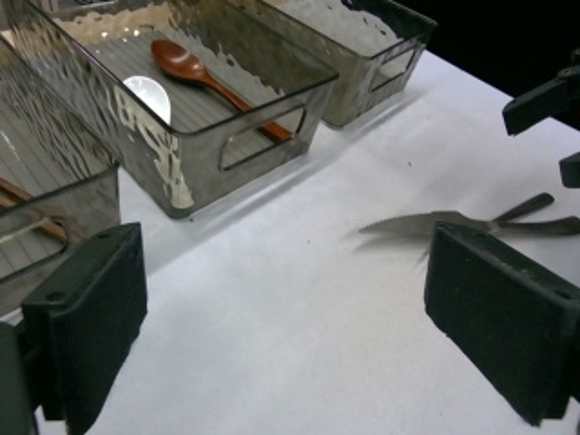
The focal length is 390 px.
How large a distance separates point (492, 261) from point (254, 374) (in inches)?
6.63

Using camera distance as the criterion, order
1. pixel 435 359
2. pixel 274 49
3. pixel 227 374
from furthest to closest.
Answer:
1. pixel 274 49
2. pixel 435 359
3. pixel 227 374

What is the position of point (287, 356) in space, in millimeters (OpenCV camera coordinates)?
(-2, 81, 230)

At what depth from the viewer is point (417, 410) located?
0.230 m

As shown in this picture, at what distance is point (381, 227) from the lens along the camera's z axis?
0.988ft

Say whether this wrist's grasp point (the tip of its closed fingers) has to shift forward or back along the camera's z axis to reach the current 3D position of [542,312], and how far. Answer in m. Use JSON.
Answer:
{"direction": "back", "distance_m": 0.042}

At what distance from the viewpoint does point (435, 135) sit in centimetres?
43.0

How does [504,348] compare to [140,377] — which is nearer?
[504,348]

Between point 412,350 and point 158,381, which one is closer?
point 158,381

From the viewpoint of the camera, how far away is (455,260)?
0.091 m

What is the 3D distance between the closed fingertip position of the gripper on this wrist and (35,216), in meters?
0.128

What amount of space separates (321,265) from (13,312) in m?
0.189

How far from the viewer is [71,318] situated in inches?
2.37

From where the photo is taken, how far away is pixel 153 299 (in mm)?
230

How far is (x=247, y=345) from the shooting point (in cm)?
22.8

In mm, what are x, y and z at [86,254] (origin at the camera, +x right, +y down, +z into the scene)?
(-42, 8, 77)

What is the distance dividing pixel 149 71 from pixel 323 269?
26.2cm

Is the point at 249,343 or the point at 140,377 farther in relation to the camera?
the point at 249,343

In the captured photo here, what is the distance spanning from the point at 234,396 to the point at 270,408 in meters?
0.020

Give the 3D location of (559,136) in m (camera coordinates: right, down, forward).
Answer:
(0.315, -0.095, 0.490)

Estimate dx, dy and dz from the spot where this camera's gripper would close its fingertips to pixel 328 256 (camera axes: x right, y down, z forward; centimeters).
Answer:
(2.8, 2.0, 17.3)

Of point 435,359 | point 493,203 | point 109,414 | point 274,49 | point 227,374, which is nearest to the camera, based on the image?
point 109,414

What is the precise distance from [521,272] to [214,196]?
228 mm

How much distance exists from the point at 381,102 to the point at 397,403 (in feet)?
1.025

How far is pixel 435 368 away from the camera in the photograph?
25.0 centimetres

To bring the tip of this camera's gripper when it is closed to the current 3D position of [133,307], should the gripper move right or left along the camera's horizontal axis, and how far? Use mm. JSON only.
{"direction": "left", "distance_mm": 35}

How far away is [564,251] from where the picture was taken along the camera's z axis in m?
0.356
